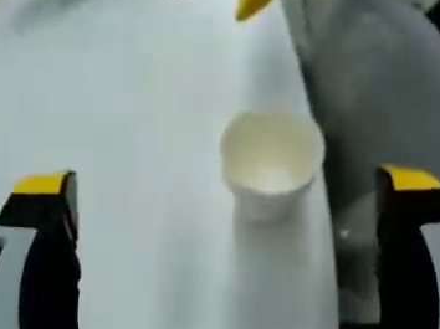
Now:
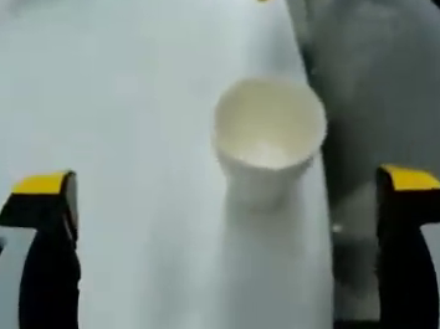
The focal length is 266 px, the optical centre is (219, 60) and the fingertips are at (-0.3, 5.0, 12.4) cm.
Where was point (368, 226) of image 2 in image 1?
[369, 234]
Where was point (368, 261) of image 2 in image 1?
[369, 264]
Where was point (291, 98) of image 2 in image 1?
[291, 128]
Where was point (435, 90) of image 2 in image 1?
[431, 103]
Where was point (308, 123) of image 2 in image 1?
[308, 149]
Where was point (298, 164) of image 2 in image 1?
[302, 186]
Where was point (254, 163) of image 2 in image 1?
[262, 190]
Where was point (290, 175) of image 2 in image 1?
[294, 194]
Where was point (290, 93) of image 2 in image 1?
[290, 123]
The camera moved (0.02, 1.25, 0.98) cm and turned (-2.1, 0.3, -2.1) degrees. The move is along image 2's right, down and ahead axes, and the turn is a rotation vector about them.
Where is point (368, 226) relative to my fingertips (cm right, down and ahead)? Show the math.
Same point in image 1: (369, 234)
Lens distortion: too large to triangulate
Estimated depth ≈ 18.0 cm
Right of the camera ≈ 13.7 cm
Down from the camera ≈ 15.3 cm
From the fingertips = (right, down, depth) - fingertips = (13.7, 15.3, 18.0) - (-0.3, 5.0, 12.4) = (14.0, 10.3, 5.6) cm
Would closing now pinch that exact spot? no
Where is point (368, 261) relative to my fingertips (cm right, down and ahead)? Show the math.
Same point in image 1: (369, 264)
Lens distortion: too large to triangulate
Estimated depth ≈ 15.5 cm
Right of the camera ≈ 13.2 cm
Down from the camera ≈ 17.8 cm
From the fingertips = (right, down, depth) - fingertips = (13.2, 17.8, 15.5) - (-0.3, 5.0, 12.4) = (13.5, 12.8, 3.1) cm
Would closing now pinch that exact spot? no
